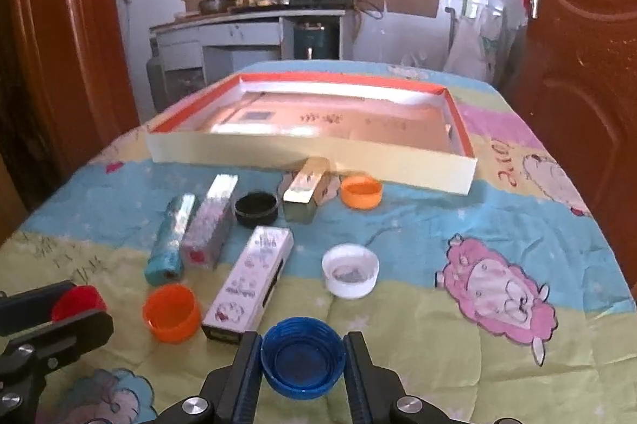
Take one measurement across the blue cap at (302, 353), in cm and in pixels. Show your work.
Actual span ≈ 3.0 cm
Endpoints: (302, 316), (302, 400)
Span in pixels = 400 − 316 = 84 px
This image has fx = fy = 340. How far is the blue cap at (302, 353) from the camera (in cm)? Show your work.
Distance = focal length × actual span ÷ span in pixels = 340 × 3.0 ÷ 84 = 12.1 cm
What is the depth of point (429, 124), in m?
0.339
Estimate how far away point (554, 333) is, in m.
0.149
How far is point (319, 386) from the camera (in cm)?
10.8
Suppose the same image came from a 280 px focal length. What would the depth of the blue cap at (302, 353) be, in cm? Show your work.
Distance = focal length × actual span ÷ span in pixels = 280 × 3.0 ÷ 84 = 10.0 cm
